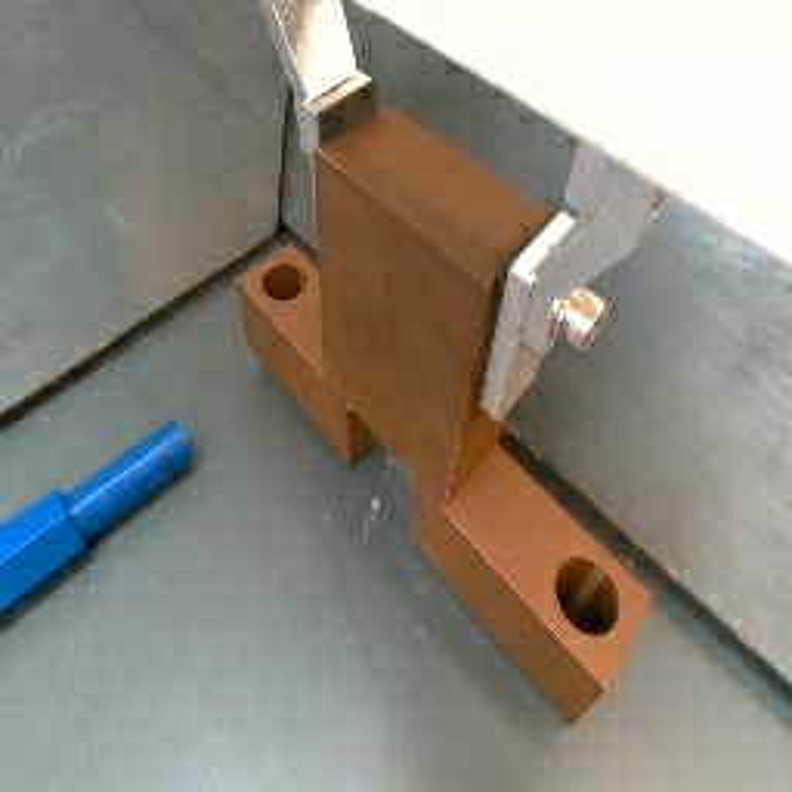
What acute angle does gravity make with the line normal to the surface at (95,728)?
0 degrees
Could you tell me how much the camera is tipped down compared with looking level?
48 degrees
